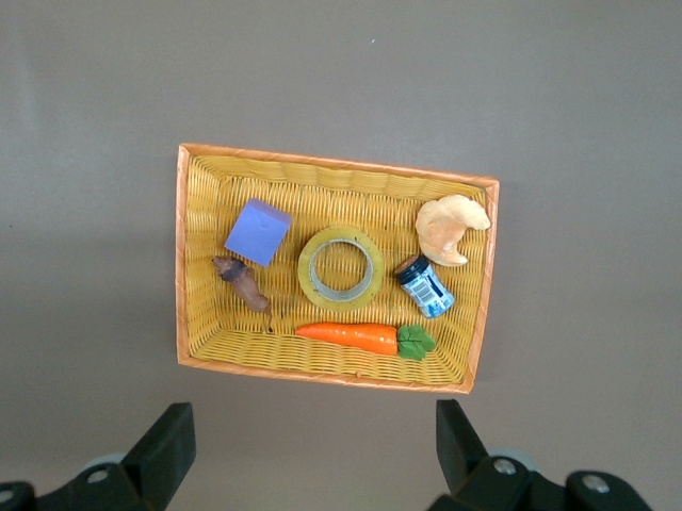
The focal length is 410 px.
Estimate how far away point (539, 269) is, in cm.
58.4
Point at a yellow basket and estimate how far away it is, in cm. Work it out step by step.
Location: (373, 197)
Edges: (176, 254), (490, 288)
Apparent size = sqrt((490 - 176)**2 + (288 - 254)**2) = 316 px
Real size ~ 39.5 cm
Depth = focal length * real size / apparent size = 410 * 39.5 / 316 = 51.2 cm
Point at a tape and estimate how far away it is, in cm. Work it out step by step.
Location: (330, 298)
Edges: (297, 269), (384, 269)
Apparent size = 384 - 297 = 87 px
Real size ~ 11.2 cm
Depth = focal length * real size / apparent size = 410 * 11.2 / 87 = 52.8 cm
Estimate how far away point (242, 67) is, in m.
0.54
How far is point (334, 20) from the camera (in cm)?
53.1
